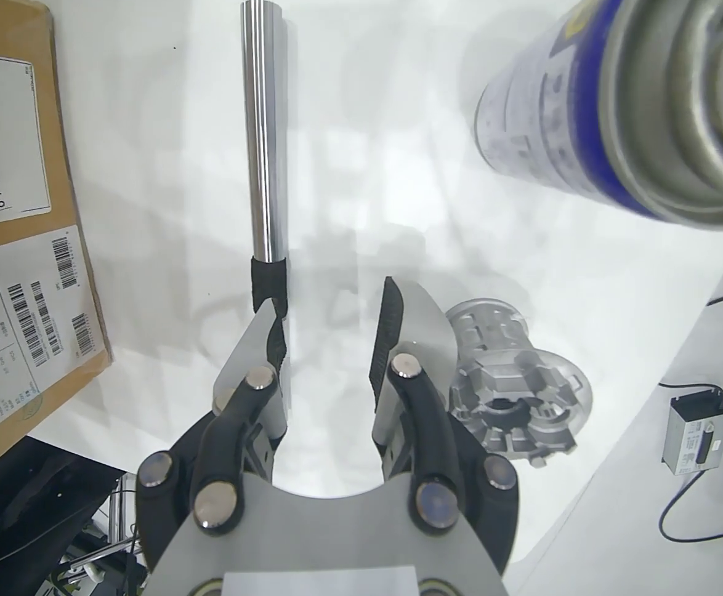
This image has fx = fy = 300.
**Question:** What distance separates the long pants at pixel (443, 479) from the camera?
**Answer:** No long pants in this image.

**Question:** Find the metal casting. Give the pixel, then the depth in mm.
**Answer:** (510, 382), 108 millimeters

**Question:** Give a pixel on a steel rod, and its distance along the optical axis in mm.
**Answer:** (263, 135), 124 millimeters

